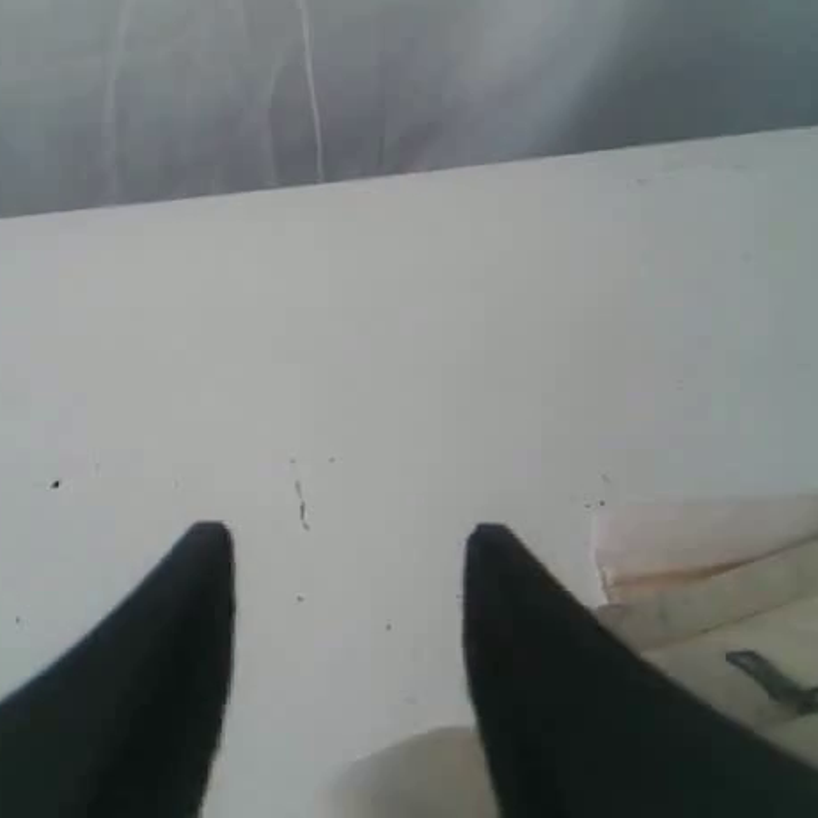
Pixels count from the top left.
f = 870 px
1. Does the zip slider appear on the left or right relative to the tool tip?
Right
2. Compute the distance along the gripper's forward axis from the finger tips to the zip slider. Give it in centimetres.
12.5 cm
